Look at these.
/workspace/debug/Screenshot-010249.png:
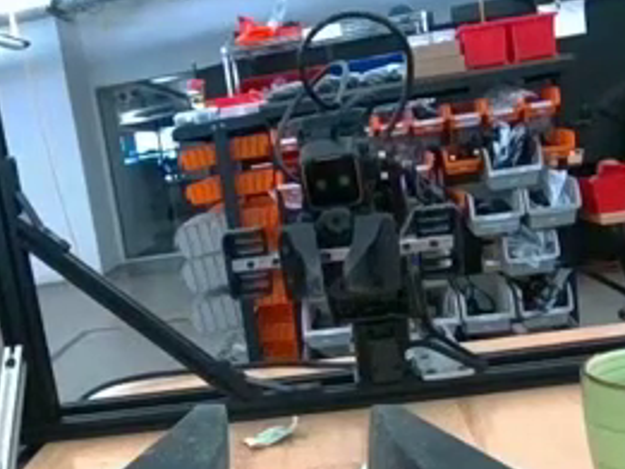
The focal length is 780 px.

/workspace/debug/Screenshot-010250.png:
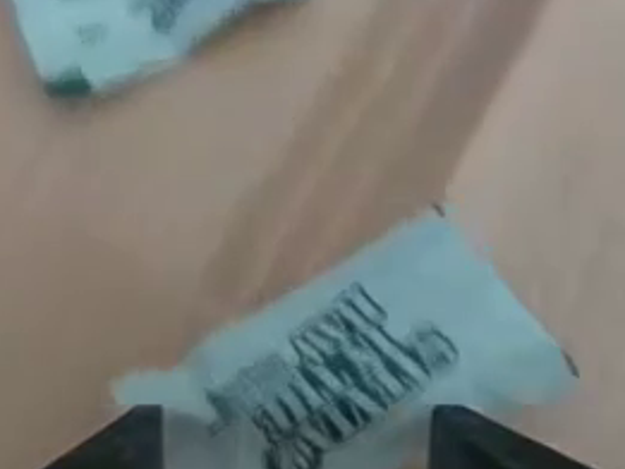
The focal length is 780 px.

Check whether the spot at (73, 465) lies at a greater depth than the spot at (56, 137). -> no
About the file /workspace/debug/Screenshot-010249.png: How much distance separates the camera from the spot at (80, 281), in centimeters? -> Around 75.3 cm.
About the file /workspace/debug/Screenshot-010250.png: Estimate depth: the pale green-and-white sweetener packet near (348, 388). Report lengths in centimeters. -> Depth: 12.1 cm.
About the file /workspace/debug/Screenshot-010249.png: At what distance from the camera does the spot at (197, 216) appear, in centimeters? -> 286.2 cm or so.
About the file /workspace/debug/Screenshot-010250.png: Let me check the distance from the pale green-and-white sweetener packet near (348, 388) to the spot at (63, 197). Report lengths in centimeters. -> Somewhere around 5.7 cm.
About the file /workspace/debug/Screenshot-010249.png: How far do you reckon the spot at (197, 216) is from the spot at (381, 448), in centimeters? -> Straight line: 280.1 cm.
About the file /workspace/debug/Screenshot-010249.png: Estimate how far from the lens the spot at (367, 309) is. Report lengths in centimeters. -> Estimated at 76.5 cm.
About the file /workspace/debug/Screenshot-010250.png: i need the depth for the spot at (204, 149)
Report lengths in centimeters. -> The camera is 13.1 cm from the spot at (204, 149).
